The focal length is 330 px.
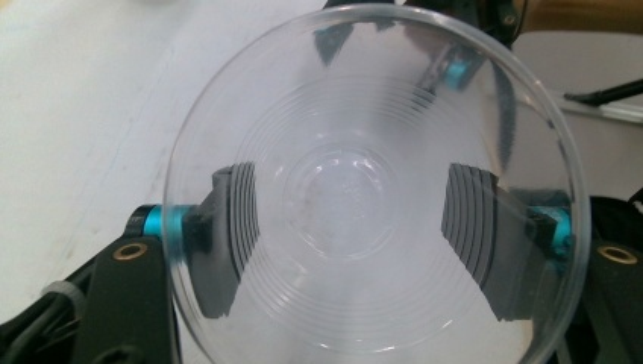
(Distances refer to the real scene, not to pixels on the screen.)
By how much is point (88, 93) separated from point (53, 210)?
0.116 m

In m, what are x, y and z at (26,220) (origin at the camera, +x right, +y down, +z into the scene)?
(-0.203, 0.027, 0.225)

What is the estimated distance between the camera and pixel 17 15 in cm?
34.0

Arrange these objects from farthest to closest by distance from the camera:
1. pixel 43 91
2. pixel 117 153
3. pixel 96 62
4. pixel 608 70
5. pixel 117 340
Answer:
pixel 608 70 > pixel 96 62 > pixel 43 91 > pixel 117 153 > pixel 117 340

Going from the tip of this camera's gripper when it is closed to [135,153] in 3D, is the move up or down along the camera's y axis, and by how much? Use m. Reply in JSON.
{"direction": "up", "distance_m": 0.030}

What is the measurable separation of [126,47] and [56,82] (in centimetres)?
6.9

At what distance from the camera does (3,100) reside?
0.917 feet

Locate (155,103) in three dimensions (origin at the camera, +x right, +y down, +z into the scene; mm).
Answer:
(-146, -69, 287)

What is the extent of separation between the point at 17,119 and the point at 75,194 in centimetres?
10.1

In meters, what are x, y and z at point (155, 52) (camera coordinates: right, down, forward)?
(-0.164, -0.128, 0.322)

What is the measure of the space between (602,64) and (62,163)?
167.9 cm

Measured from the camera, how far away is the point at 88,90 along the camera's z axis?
0.291m

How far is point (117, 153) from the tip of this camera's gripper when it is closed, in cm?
22.5

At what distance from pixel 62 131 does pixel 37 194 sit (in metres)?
0.060

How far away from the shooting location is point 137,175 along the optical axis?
0.248 metres

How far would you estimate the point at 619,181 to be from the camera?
102.2 centimetres

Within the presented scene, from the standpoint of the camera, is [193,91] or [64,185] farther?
[193,91]

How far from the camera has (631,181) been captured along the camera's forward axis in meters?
1.025

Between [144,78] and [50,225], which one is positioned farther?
[144,78]

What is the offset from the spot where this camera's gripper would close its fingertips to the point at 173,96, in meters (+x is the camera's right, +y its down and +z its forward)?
(-0.141, -0.084, 0.179)

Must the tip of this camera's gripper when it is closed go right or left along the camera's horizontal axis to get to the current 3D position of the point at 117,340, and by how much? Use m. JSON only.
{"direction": "left", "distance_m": 0.040}

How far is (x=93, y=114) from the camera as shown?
277mm

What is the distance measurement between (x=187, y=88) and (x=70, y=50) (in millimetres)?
130

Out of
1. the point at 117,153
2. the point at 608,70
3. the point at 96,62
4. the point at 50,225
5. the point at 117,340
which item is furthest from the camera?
the point at 608,70

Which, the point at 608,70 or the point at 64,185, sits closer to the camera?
the point at 64,185

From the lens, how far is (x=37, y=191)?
237 mm

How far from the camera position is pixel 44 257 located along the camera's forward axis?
0.698 feet
